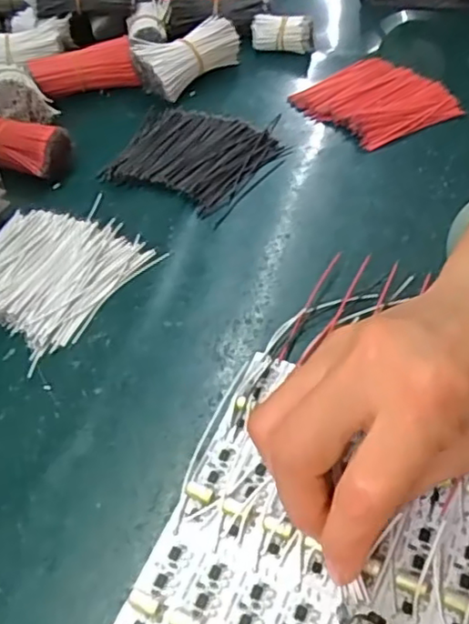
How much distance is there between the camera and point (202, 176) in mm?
410

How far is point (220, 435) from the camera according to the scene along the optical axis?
0.29 m

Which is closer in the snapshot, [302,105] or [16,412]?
[16,412]

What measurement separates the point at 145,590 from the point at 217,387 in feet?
0.32

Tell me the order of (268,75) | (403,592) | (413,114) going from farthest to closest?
(268,75), (413,114), (403,592)

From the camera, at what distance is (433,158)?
1.386ft

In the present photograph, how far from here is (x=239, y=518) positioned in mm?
265

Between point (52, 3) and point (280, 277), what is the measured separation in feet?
1.14

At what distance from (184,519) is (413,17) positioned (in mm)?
508

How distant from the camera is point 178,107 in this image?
1.527 ft

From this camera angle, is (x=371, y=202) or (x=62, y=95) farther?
(x=62, y=95)

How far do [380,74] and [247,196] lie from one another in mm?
172

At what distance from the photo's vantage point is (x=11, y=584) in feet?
0.83

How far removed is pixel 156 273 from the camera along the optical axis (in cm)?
36.6

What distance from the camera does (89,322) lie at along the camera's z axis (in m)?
0.34

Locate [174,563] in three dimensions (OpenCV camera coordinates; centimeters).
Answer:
(-2.4, 9.9, 25.8)

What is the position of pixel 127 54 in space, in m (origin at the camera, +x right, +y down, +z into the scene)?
(-0.086, -0.206, 0.482)

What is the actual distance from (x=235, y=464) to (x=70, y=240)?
175 millimetres

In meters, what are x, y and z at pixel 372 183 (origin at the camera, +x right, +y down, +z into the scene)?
(0.093, -0.087, 0.411)

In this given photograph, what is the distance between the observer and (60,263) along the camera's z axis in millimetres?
365

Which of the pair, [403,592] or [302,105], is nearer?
[403,592]

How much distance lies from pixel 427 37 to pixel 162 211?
1.182 feet

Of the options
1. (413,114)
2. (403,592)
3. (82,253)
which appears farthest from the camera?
(413,114)
